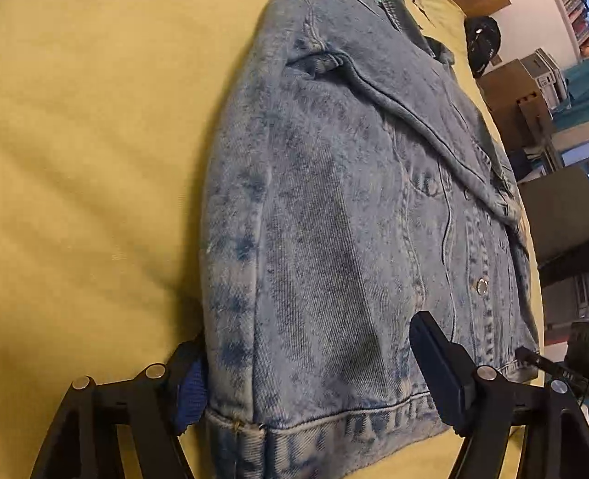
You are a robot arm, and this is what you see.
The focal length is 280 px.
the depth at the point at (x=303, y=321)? The point at (x=303, y=321) sits about 118 millimetres away.
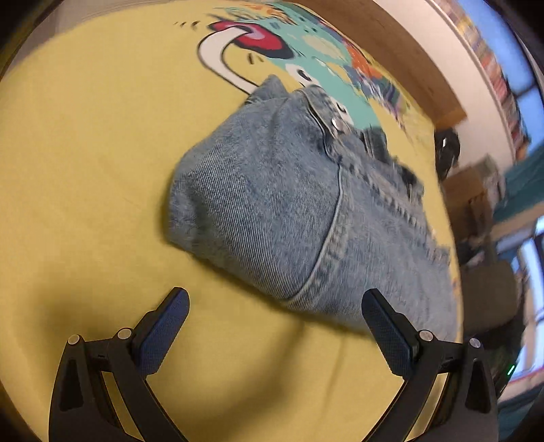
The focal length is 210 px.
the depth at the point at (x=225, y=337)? The point at (x=225, y=337) sits about 115 millimetres away.
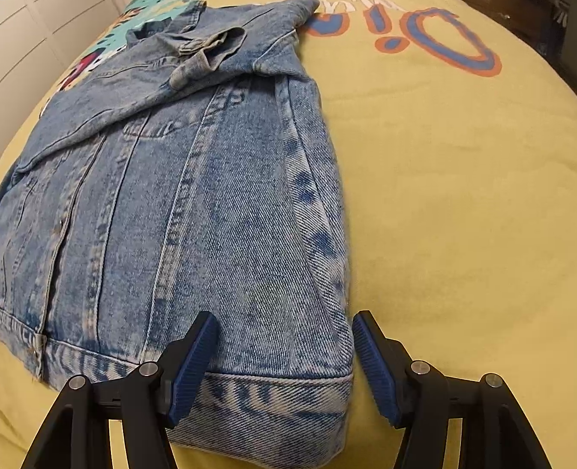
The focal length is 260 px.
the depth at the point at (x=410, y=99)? The point at (x=410, y=99) sits about 158 millimetres away.
